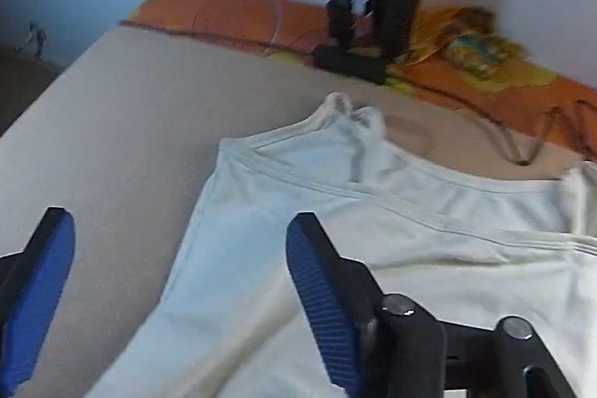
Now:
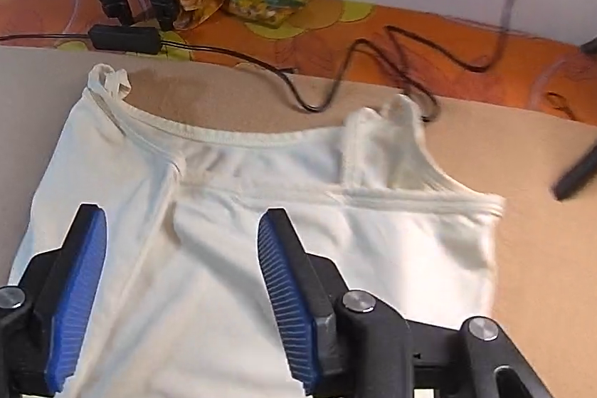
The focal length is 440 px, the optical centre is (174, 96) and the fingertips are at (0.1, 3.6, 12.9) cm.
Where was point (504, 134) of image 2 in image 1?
out of view
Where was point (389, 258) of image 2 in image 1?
[591, 299]
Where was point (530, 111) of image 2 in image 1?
out of view
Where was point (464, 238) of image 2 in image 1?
out of view
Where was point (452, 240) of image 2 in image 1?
out of view
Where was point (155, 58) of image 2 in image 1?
[380, 88]
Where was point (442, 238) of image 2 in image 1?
out of view
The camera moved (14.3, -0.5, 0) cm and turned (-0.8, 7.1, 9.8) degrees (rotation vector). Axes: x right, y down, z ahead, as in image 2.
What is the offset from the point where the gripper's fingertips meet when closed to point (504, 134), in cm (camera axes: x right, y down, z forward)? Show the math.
Match in image 1: out of view, so can't triangulate
Depth ≈ 22.9 cm
Right of the camera ≈ 21.7 cm
Down from the camera ≈ 2.5 cm
From the fingertips = (right, down, depth) − fingertips = (21.7, 2.5, 22.9) − (0.1, 3.6, 12.9) = (21.6, -1.1, 10.0) cm
Is that point where the fingertips would close? no
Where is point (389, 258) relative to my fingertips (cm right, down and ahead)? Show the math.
Match in image 1: (591, 299)
Lens distortion: too large to triangulate
Depth ≈ 19.7 cm
Right of the camera ≈ 11.1 cm
Down from the camera ≈ 8.4 cm
From the fingertips = (right, down, depth) − fingertips = (11.1, 8.4, 19.7) − (0.1, 3.6, 12.9) = (11.0, 4.8, 6.8) cm
Is that point where the fingertips would close? no
